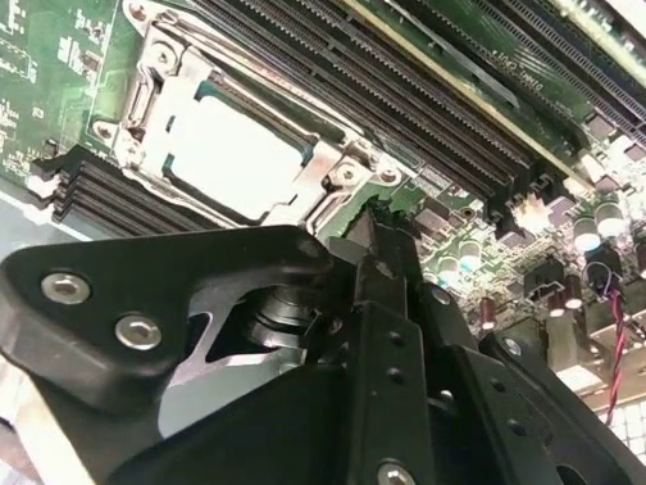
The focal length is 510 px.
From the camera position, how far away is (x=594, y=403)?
7.50 inches

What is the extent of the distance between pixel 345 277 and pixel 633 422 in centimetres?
13.1

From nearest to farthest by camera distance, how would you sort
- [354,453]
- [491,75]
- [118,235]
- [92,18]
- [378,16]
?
[354,453]
[378,16]
[491,75]
[92,18]
[118,235]

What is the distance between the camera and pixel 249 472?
0.205 feet

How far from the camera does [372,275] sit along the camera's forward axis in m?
0.116

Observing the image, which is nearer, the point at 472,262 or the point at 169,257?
the point at 169,257

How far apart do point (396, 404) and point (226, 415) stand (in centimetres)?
2.4

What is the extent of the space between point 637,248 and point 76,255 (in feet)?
0.572

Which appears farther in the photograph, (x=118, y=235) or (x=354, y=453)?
(x=118, y=235)

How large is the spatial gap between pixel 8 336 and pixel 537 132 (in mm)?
118

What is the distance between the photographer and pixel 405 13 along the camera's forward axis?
0.391 ft

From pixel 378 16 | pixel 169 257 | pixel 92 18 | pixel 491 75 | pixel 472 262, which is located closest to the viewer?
pixel 169 257

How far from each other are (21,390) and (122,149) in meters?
0.139

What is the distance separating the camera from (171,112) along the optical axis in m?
0.174

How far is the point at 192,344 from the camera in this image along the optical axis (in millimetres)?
93

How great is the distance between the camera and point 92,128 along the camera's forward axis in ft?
0.654

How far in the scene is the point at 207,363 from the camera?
9.6cm

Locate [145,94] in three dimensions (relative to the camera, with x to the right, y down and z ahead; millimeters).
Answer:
(-59, -49, 173)

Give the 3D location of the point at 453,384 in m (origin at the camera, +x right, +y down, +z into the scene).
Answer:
(0.024, 0.026, 0.093)

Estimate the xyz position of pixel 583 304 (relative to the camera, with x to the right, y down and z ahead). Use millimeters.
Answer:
(106, 25, 200)

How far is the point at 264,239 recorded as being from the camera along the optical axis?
10.8 cm

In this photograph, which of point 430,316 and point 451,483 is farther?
point 430,316

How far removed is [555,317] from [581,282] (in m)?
0.024
